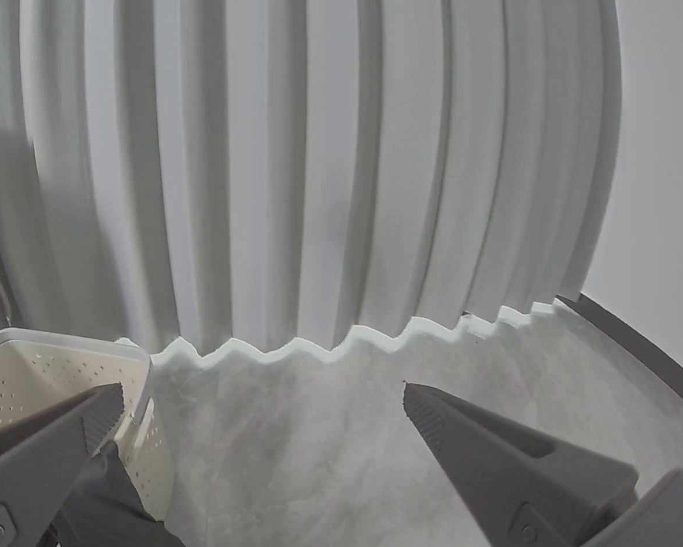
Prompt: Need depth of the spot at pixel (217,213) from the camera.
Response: Around 29.1 inches.

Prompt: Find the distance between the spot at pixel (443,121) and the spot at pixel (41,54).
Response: Around 43.1 inches.

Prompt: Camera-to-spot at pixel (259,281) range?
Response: Around 32.9 inches.

